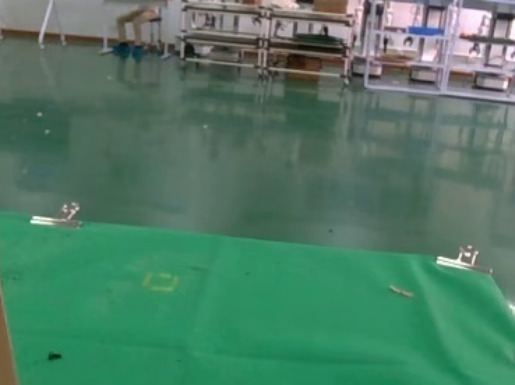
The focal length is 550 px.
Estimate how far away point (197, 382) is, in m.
0.50
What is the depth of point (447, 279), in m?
0.74
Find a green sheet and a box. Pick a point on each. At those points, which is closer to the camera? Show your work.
Green sheet: pixel (270, 371), depth ≈ 52.3 cm
Box: pixel (328, 2), depth ≈ 621.9 cm
Comparison: 52.3 < 621.9
Answer: green sheet
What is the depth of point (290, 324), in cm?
60.7
